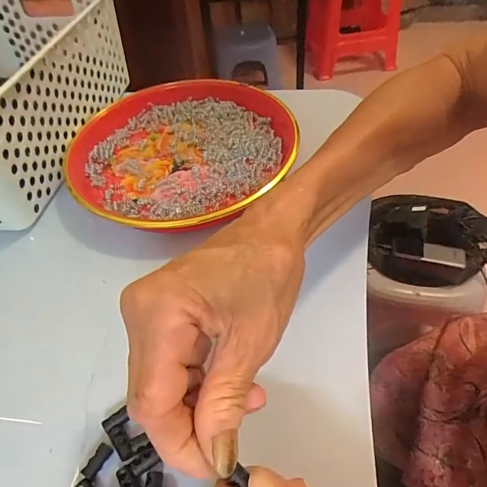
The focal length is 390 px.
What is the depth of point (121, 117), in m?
0.37
